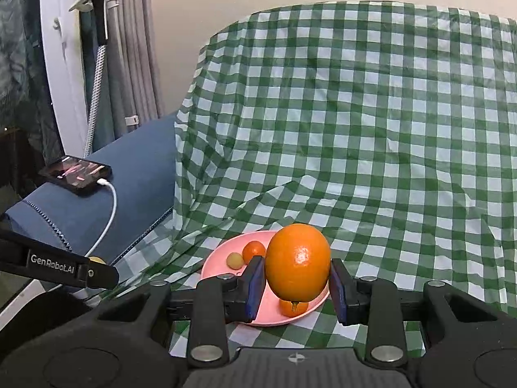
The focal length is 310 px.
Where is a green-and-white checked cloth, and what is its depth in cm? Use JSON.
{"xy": [454, 146], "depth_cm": 63.2}
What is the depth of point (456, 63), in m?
0.649
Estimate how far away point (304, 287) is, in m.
0.133
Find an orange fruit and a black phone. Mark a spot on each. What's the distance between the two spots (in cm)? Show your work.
Orange fruit: pixel (297, 261), depth ≈ 13.4 cm
Black phone: pixel (74, 174), depth ≈ 41.2 cm
Difference in the image plane ≈ 37.8 cm
Depth difference = 41.2 − 13.4 = 27.8 cm
Straight-line distance = √(difference in the image plane² + depth difference²) = √(37.8² + 27.8²) = 46.9 cm
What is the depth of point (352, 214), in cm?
61.0
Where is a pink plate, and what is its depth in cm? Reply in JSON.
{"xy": [267, 316], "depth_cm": 39.8}
